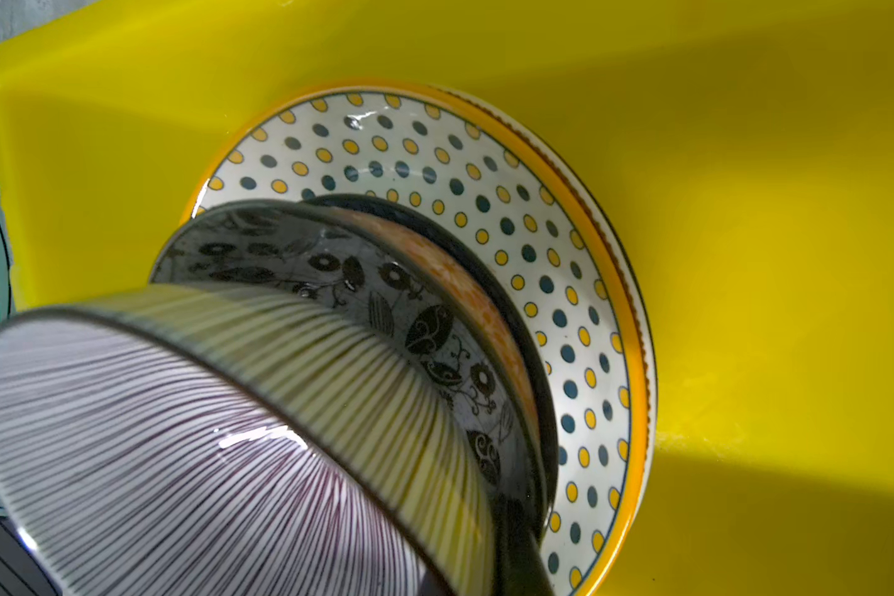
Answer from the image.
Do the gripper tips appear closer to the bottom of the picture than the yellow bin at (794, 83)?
Yes.
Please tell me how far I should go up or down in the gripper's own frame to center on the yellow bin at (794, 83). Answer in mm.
It's 79 mm up.
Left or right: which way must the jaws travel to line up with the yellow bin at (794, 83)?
It's right for the yellow bin at (794, 83).
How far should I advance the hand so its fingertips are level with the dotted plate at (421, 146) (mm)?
The dotted plate at (421, 146): 94 mm.
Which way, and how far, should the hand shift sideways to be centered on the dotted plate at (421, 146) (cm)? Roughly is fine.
Something like 2 cm to the left.
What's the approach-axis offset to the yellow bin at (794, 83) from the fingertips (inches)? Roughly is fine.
Something like 3 in.
